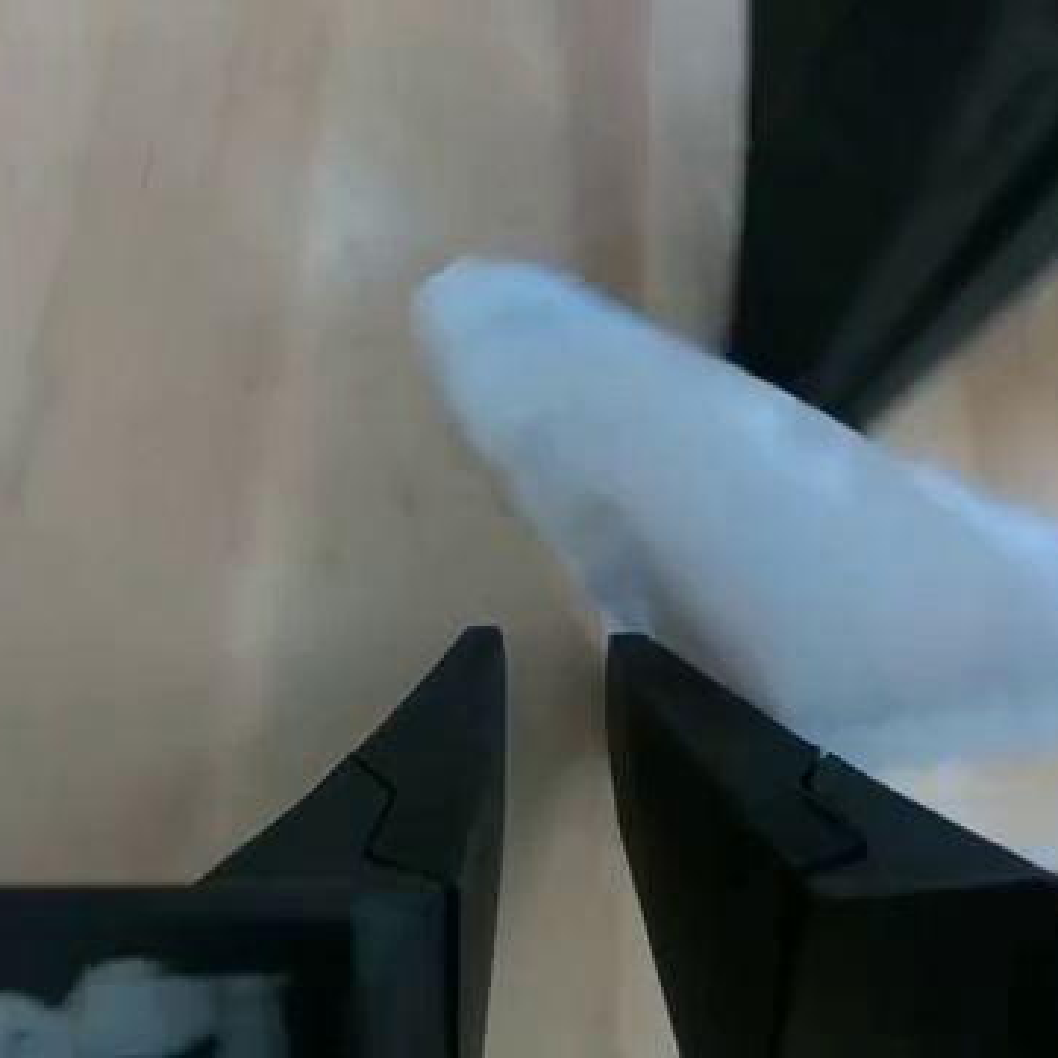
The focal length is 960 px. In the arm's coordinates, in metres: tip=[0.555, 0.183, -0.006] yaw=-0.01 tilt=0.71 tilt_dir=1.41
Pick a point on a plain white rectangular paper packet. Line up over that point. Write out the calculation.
Plain white rectangular paper packet: pixel (897, 612)
Going straight down, the gripper lands at: (579, 690)
Gap right in the image ≈ 0.037 m
Gap up in the image ≈ 0.009 m
Image right, in the arm's axes = (cos(yaw), sin(yaw)) = (cos(-0.01), sin(-0.01)) = (1.000, -0.010)
Image up, in the arm's axes = (-sin(yaw), cos(yaw)) = (0.010, 1.000)
Move = gap right × image right + gap up × image up = 0.037 × (1.000, -0.010) + 0.009 × (0.010, 1.000) = (0.037, 0.009) m
Target = tip + move = (0.555, 0.183) + (0.037, 0.009) = (0.592, 0.192) m
Length of the move = √(0.037² + 0.009²) = 0.038 m
Already lined up (within 0.02 m)? 0.038 ≥ 0.02, so no
